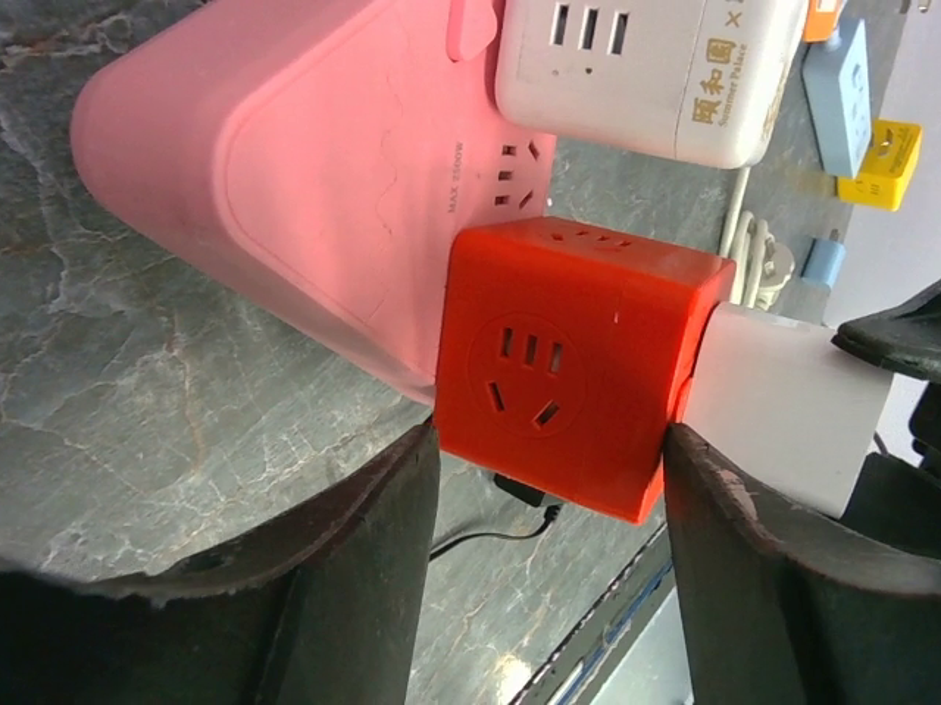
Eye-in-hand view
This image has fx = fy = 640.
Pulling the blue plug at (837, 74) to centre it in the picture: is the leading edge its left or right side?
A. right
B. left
B.
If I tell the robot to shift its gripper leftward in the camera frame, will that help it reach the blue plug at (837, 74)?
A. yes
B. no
B.
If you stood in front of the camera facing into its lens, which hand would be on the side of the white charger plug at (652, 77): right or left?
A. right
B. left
B.
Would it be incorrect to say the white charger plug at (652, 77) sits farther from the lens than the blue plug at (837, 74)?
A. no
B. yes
B.
